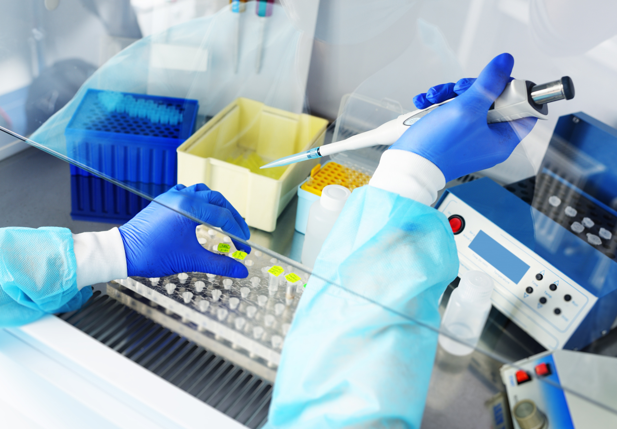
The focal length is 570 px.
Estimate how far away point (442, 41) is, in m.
0.525
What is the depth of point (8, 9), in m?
0.657
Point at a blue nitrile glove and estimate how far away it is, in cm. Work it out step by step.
Location: (466, 124)
Opposite edges: (423, 156), (513, 65)
Size in pixels = sqrt((513 - 423)**2 + (156 - 65)**2) = 128 px
Physical size ~ 11.2 cm
Depth = focal length * physical size / size in pixels = 570 * 11.2 / 128 = 49.9 cm
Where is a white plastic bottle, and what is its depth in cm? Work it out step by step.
Location: (323, 220)
Opposite edges: (303, 263), (339, 185)
Size in pixels = sqrt((339 - 303)**2 + (263 - 185)**2) = 86 px
Physical size ~ 8.5 cm
Depth = focal length * physical size / size in pixels = 570 * 8.5 / 86 = 56.3 cm
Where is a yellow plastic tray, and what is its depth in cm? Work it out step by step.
Location: (248, 139)
Opposite edges: (178, 173), (322, 141)
Size in pixels = sqrt((322 - 178)**2 + (173 - 141)**2) = 148 px
Physical size ~ 16.0 cm
Depth = focal length * physical size / size in pixels = 570 * 16.0 / 148 = 61.6 cm
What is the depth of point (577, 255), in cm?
48.6
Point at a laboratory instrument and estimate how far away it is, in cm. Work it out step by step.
Location: (500, 111)
Opposite edges: (261, 167), (572, 88)
Size in pixels = sqrt((572 - 261)**2 + (167 - 88)**2) = 321 px
Physical size ~ 26.6 cm
Depth = focal length * physical size / size in pixels = 570 * 26.6 / 321 = 47.2 cm
